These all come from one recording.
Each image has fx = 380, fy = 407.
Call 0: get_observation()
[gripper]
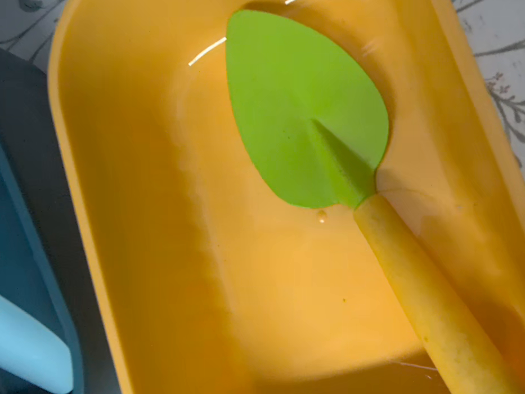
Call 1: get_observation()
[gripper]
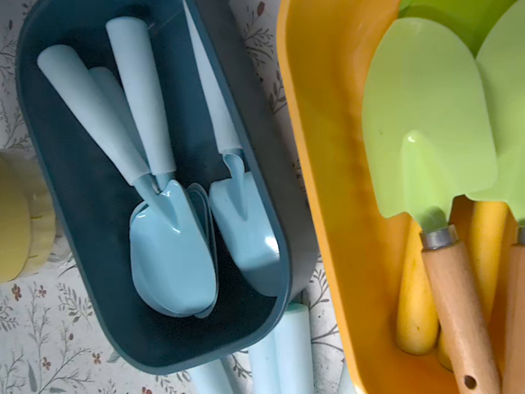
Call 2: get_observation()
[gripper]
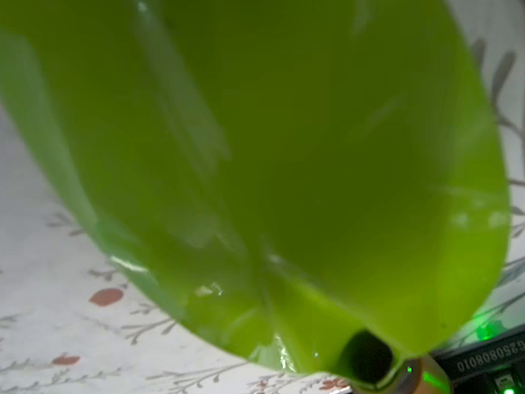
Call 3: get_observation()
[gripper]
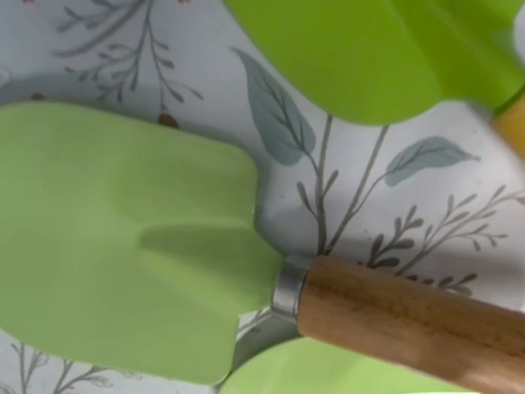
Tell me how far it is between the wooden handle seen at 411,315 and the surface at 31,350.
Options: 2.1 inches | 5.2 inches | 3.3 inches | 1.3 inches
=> 5.2 inches
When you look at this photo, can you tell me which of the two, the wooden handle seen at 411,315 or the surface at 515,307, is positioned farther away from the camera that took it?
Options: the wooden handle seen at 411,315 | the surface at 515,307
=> the surface at 515,307
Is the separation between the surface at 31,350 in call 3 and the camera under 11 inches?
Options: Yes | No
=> Yes
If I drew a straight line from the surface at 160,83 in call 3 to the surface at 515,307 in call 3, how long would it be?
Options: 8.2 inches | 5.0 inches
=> 5.0 inches
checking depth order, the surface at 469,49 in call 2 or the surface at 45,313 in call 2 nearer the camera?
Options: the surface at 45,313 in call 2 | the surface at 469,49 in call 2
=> the surface at 469,49 in call 2
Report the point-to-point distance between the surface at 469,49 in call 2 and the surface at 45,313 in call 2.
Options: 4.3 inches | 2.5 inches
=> 4.3 inches
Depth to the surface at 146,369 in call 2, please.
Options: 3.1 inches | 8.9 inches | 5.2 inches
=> 5.2 inches
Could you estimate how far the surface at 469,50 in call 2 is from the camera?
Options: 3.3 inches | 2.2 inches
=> 2.2 inches
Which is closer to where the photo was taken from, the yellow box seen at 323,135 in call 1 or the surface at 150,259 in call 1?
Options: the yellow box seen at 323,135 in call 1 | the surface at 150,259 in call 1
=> the yellow box seen at 323,135 in call 1
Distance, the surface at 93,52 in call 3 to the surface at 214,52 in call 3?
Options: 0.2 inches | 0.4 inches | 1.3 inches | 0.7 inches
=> 1.3 inches
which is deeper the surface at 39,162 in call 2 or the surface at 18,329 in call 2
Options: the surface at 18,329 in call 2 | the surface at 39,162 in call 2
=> the surface at 18,329 in call 2
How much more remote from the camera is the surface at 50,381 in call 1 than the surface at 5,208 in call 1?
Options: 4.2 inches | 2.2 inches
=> 4.2 inches
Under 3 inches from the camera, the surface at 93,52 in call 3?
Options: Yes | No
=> No
